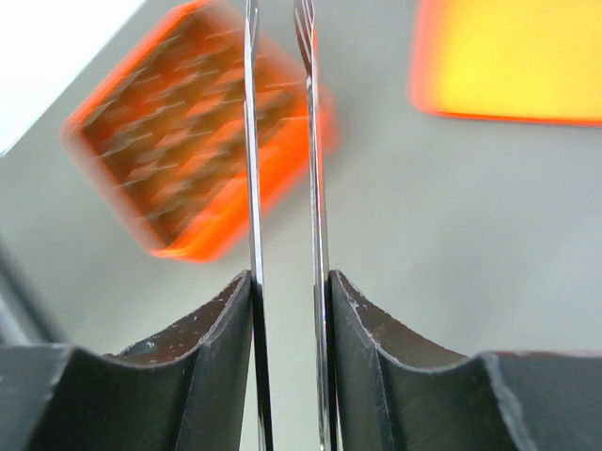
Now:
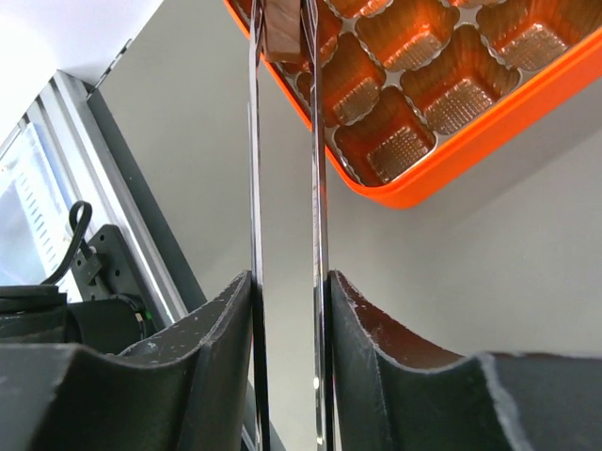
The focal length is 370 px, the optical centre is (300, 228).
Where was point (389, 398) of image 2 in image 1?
on the gripper
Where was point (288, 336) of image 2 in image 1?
hidden
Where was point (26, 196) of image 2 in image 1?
out of view
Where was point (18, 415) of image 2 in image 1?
on the gripper
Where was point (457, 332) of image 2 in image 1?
hidden
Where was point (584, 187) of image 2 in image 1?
[278, 236]
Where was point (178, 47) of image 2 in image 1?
[24, 174]
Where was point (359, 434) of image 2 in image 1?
on the gripper
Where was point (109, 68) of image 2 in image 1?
out of view
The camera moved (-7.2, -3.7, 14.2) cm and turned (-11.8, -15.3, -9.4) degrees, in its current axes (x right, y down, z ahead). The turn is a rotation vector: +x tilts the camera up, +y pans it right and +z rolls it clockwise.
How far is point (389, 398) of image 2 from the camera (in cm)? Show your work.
In image 1: it moves with the camera, so can't triangulate
Depth by eye: about 5.4 cm
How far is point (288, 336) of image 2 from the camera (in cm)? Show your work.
In image 1: hidden, so can't triangulate
Depth by eye: about 25.9 cm
